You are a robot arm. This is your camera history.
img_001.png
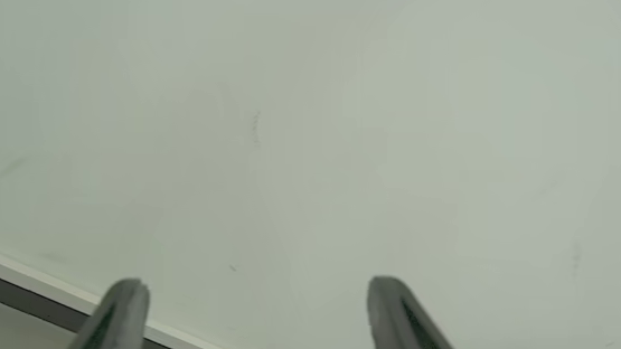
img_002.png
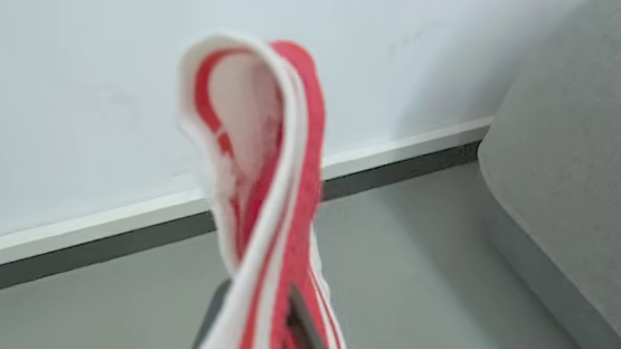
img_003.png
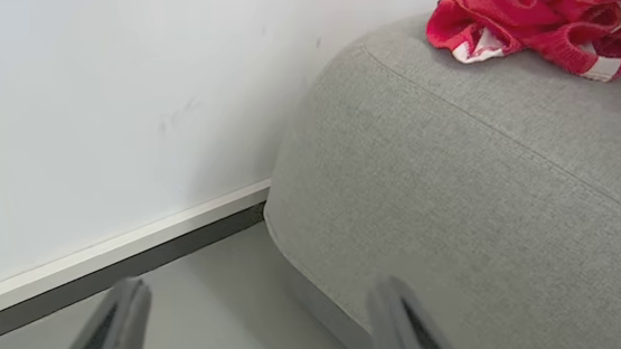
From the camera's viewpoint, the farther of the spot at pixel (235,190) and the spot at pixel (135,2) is the spot at pixel (235,190).
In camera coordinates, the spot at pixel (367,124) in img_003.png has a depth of 18.9 in.
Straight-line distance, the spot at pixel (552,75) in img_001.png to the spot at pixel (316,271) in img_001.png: 13.1 in.
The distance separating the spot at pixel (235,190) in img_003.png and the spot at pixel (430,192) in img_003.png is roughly 13.0 in.
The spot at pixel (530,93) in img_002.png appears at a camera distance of 21.2 in.
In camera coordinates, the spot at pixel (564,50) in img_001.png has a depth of 23.3 in.
